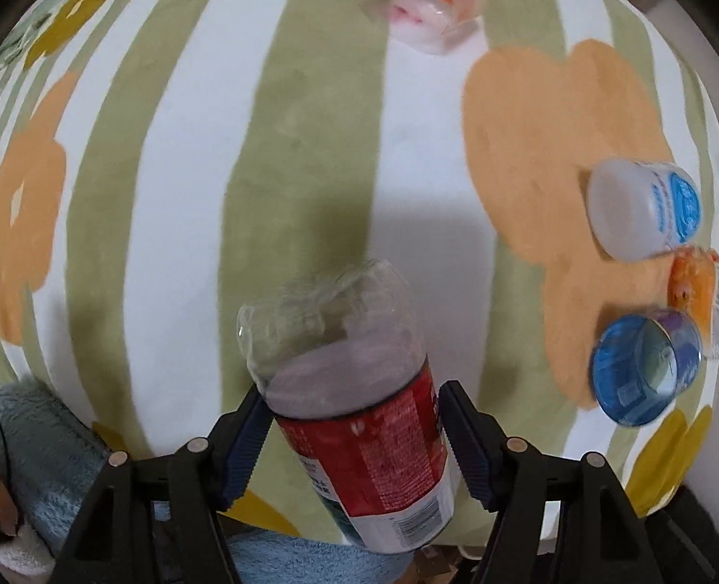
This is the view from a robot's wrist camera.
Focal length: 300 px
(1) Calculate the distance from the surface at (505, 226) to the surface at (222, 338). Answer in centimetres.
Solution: 13.4 cm
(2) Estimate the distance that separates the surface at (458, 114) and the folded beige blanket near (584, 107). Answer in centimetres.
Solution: no folded beige blanket in view
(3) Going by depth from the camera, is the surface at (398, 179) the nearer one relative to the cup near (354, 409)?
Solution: no
